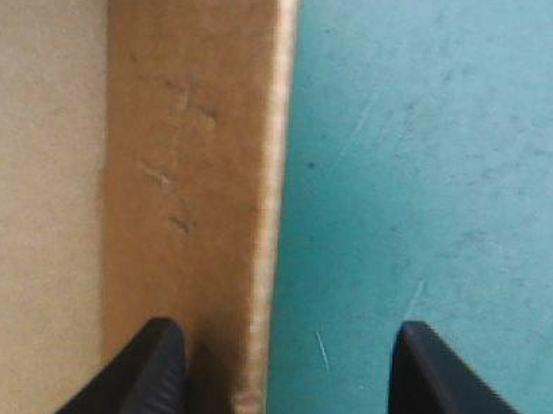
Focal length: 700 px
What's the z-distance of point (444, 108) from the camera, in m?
About 0.203 m.
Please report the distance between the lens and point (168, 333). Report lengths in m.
About 0.111 m.
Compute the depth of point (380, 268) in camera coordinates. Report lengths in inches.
About 8.2 in.
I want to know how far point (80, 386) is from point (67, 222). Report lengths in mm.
About 49 mm.
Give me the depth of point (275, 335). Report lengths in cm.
About 21.2 cm.
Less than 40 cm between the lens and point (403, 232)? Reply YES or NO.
YES.
